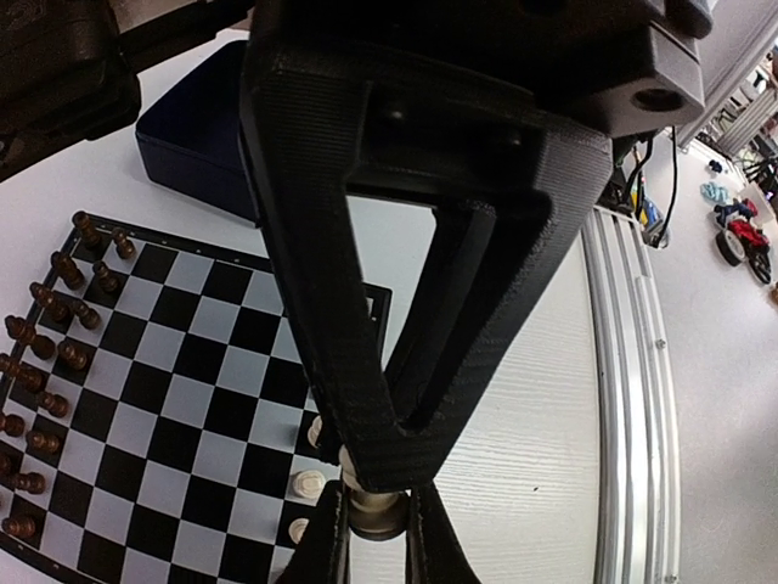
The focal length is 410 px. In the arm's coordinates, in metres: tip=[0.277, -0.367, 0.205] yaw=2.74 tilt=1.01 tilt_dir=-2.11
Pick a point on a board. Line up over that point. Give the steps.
Board: pixel (182, 432)
Where the gripper would land: (376, 499)
Gap right in the picture ≈ -0.095 m
Gap up in the picture ≈ 0.041 m
Picture right, in the arm's axes = (cos(yaw), sin(yaw)) = (cos(2.74), sin(2.74)) = (-0.920, 0.391)
Picture up, in the arm's axes = (-sin(yaw), cos(yaw)) = (-0.391, -0.920)
Move = gap right × picture right + gap up × picture up = -0.095 × (-0.920, 0.391) + 0.041 × (-0.391, -0.920) = (0.071, -0.075) m
Target = tip + move = (0.277, -0.367) + (0.071, -0.075) = (0.348, -0.442) m
Length of the move = √(0.071² + (-0.075)²) = 0.103 m
Lined up before moving (within 0.02 m)? 0.103 ≥ 0.02, so no
